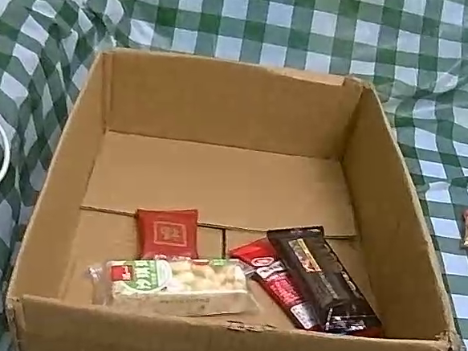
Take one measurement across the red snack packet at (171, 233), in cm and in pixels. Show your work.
Actual span ≈ 5.1 cm
Endpoints: (140, 234), (197, 233)
Span in pixels = sqrt((197 - 140)^2 + (234 - 233)^2) = 57 px
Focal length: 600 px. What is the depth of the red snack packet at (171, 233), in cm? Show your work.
Distance = focal length * actual span / span in pixels = 600 * 5.1 / 57 = 53.7 cm
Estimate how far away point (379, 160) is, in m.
0.53
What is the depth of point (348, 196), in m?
0.59
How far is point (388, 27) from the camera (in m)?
0.74
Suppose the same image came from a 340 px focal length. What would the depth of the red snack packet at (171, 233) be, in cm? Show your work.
Distance = focal length * actual span / span in pixels = 340 * 5.1 / 57 = 30.4 cm
